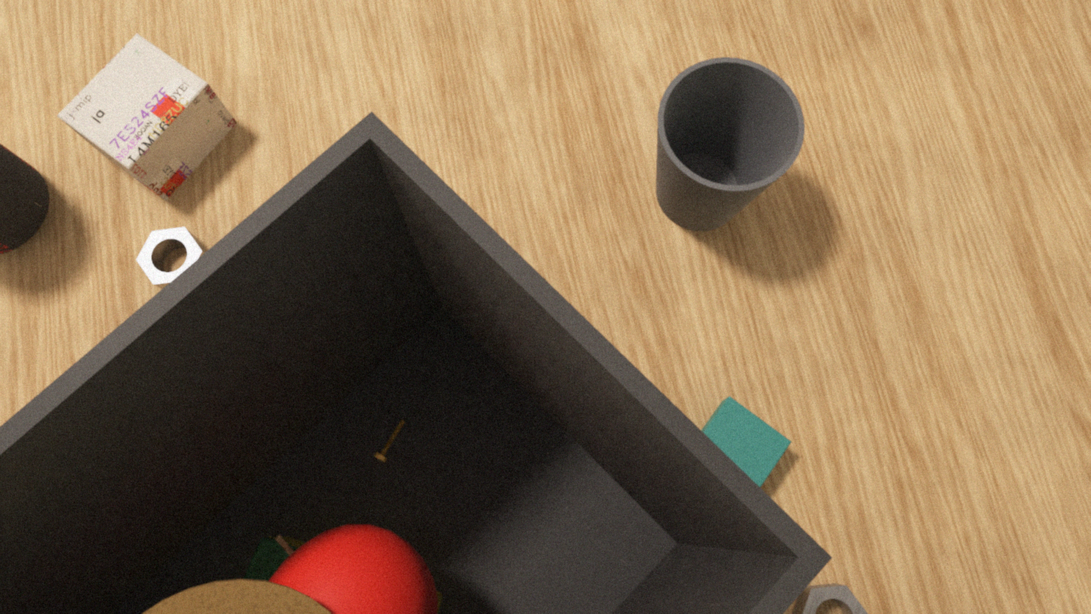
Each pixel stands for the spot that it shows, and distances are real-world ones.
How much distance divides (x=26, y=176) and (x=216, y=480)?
0.220 m

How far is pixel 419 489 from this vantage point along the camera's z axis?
456 millimetres

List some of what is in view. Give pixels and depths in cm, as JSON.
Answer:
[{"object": "nut", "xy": [163, 248], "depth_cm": 48.4}, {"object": "bolt", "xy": [389, 443], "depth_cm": 45.7}]

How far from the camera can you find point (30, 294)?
0.485 metres

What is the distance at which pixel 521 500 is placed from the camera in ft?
1.492

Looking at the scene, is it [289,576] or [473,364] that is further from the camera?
[473,364]

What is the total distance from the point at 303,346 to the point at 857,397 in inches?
12.08

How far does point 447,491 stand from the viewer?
0.456 meters

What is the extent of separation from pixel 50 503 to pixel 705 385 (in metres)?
0.324

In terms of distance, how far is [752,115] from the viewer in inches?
18.04

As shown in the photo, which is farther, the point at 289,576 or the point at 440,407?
the point at 440,407

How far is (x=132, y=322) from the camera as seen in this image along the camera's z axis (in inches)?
10.08

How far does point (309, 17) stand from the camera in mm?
534

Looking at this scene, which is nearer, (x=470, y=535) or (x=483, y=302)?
(x=483, y=302)

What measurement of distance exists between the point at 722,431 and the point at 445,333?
165 mm

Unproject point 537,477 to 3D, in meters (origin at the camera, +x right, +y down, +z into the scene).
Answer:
(-0.004, 0.094, 0.458)

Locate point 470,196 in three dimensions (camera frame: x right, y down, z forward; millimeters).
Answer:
(-46, -67, 504)

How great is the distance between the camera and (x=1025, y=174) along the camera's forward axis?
51.1 centimetres
